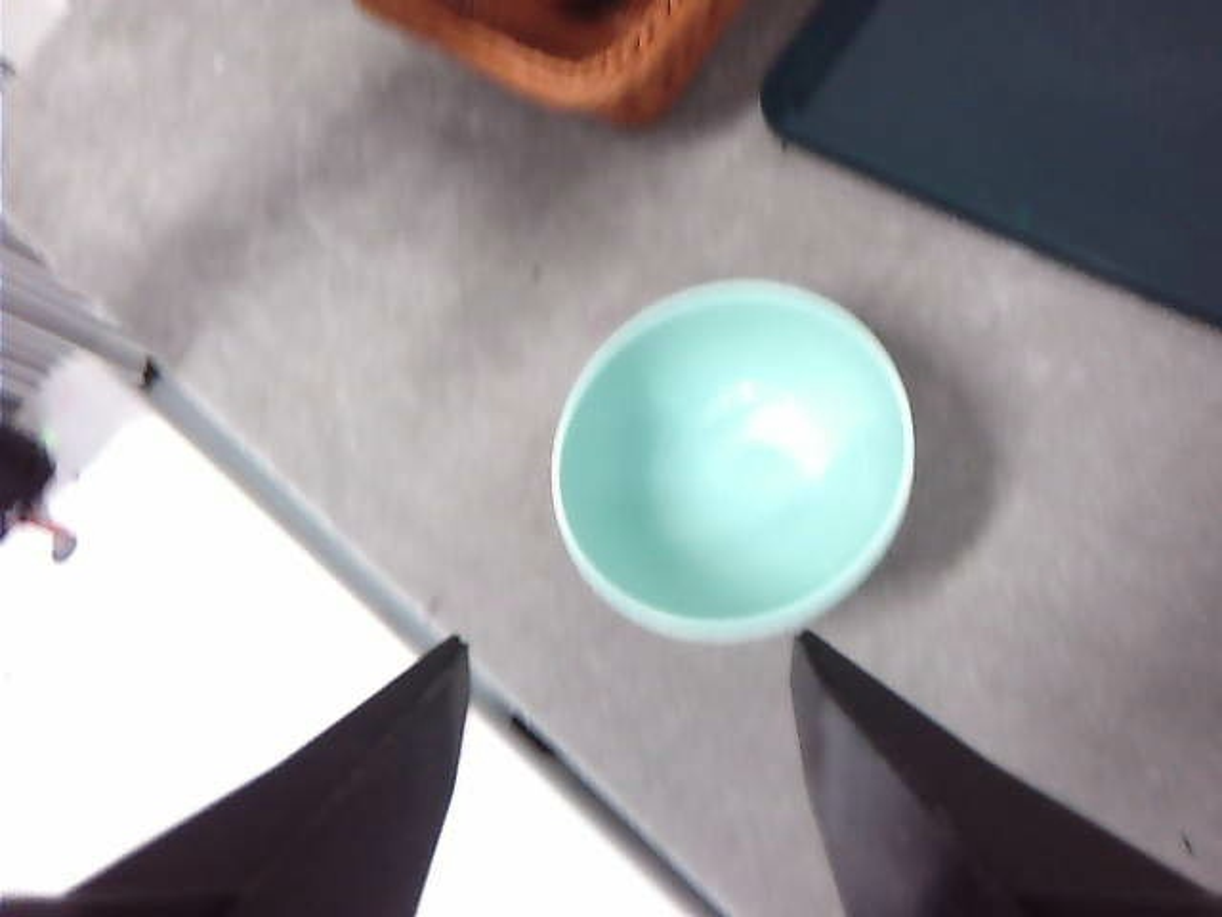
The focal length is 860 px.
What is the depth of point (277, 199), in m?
0.47
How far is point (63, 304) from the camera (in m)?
0.51
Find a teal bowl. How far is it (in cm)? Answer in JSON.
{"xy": [732, 457], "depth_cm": 33.5}
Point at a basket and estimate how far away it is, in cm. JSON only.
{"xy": [617, 62], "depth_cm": 33.6}
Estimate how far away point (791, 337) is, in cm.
30.8
